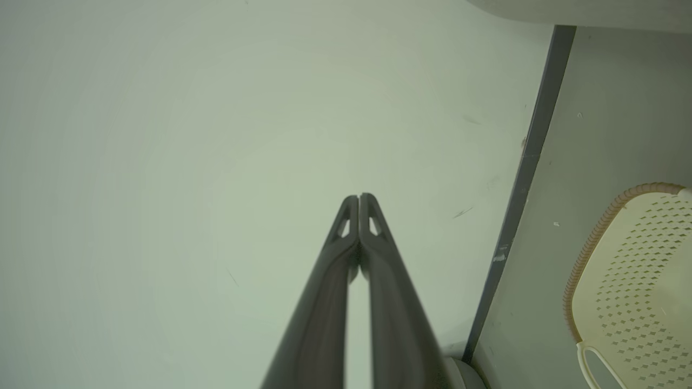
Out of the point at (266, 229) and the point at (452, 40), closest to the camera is the point at (452, 40).
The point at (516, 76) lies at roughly 51 cm from the camera.
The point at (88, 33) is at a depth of 39 cm.
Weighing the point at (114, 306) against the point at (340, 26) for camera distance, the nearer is the point at (340, 26).
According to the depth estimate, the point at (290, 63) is 45 cm from the camera.
